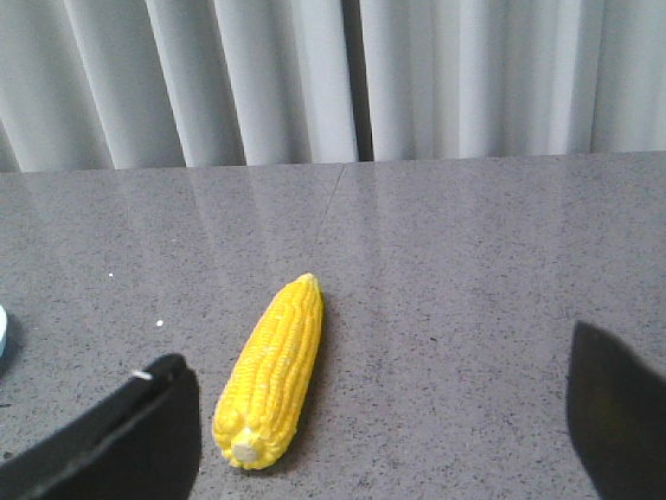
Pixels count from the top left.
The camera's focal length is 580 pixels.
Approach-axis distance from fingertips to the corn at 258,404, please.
0.186 m

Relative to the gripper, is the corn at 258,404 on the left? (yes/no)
Yes

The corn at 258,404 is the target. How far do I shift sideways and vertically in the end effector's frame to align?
Left: 0.072 m, then down: 0.144 m

